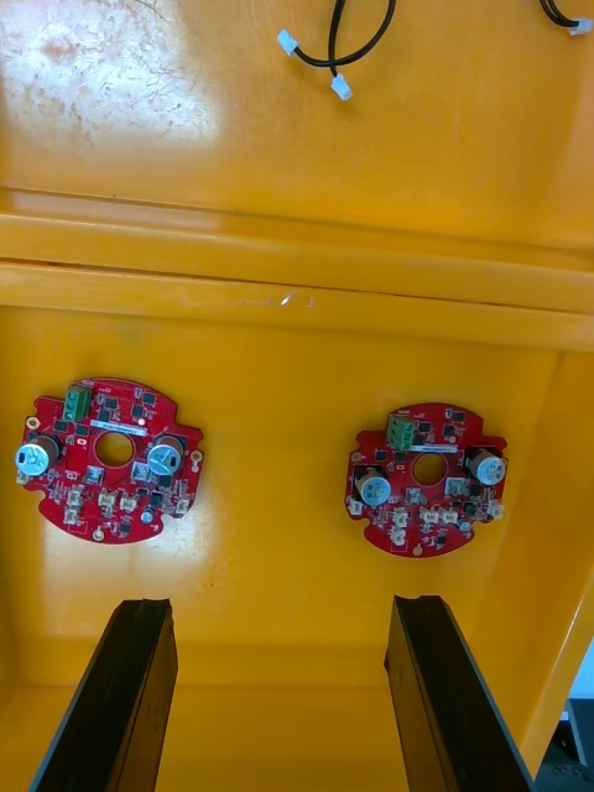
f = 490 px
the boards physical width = 9.3 cm
